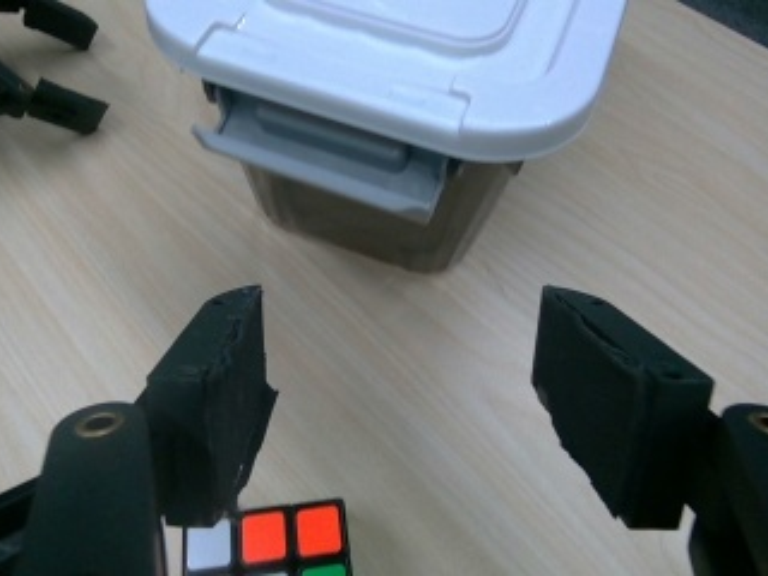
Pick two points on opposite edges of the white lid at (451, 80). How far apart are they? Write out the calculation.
True size: about 13.1 cm
Edges: (207, 80), (601, 80)
Size in pixels = 601 - 207 = 394 px
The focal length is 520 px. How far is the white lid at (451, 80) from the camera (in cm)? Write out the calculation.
Depth = focal length * true size / size in pixels = 520 * 13.1 / 394 = 17.3 cm
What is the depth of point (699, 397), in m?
0.066
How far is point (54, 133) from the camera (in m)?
0.331
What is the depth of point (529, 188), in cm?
31.9
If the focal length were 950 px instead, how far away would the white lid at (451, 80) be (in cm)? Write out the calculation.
Depth = focal length * true size / size in pixels = 950 * 13.1 / 394 = 31.6 cm
